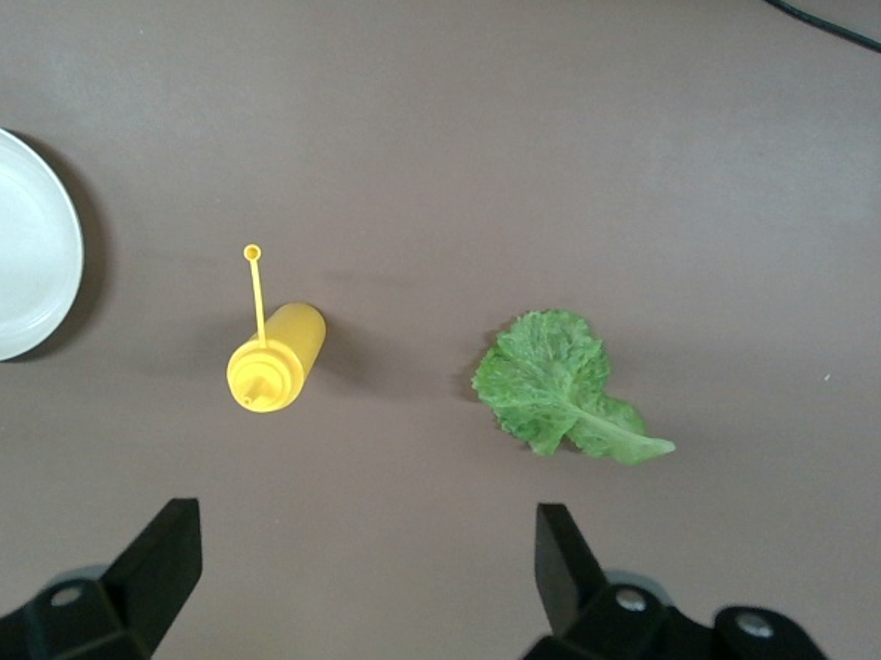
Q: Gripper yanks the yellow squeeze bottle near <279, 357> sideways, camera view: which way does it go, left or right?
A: Right.
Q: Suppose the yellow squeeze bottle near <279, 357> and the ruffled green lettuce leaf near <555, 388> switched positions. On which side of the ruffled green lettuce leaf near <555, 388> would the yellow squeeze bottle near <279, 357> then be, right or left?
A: Right.
